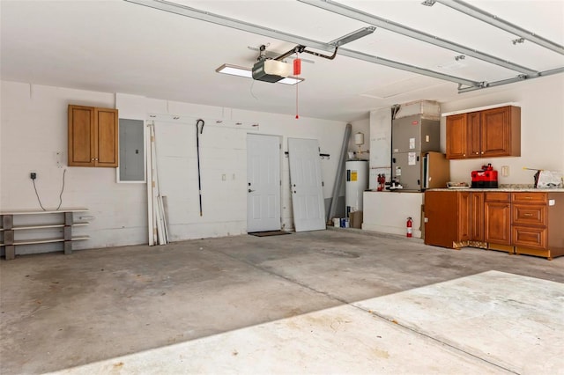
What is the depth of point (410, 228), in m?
7.211
